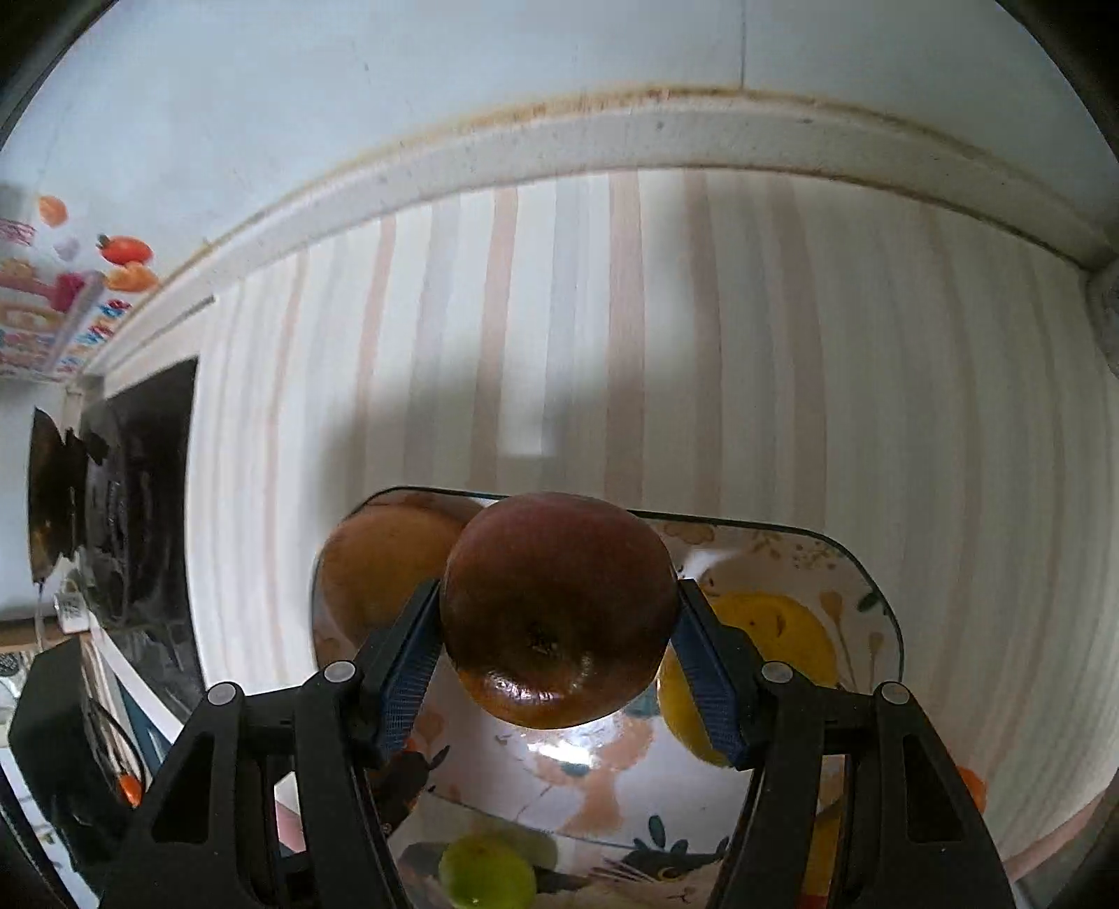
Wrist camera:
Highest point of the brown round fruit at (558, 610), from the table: 3.9 inches.
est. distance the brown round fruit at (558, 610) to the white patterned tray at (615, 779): 5.6 inches.
